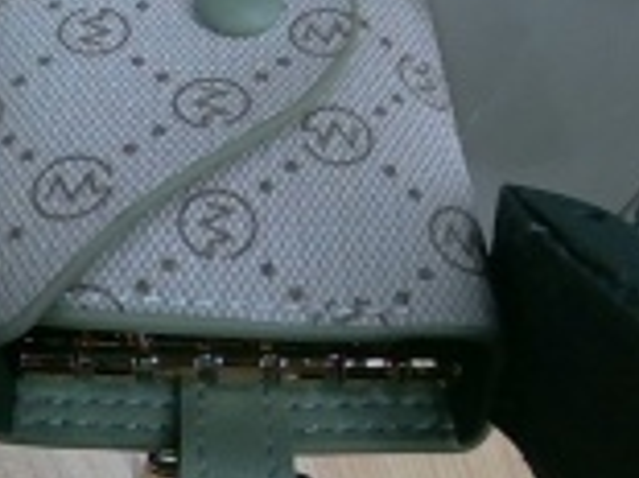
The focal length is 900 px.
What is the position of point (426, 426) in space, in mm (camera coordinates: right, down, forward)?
(10, 19, 95)

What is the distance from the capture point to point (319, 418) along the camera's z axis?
9.1 cm

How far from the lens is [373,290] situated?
89 mm

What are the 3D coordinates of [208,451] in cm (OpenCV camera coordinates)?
(-1.1, 2.0, 8.6)

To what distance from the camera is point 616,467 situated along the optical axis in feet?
0.27

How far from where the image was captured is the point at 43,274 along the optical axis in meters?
0.08

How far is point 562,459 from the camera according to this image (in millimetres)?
88

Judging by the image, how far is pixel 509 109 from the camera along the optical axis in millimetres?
148

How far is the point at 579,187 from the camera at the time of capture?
13.0 centimetres

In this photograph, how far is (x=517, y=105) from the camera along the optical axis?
0.477 ft

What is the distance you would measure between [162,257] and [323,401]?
2.2 centimetres

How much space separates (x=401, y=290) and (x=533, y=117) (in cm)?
5.9

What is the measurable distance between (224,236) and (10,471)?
12.5cm

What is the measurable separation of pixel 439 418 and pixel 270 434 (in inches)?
0.73
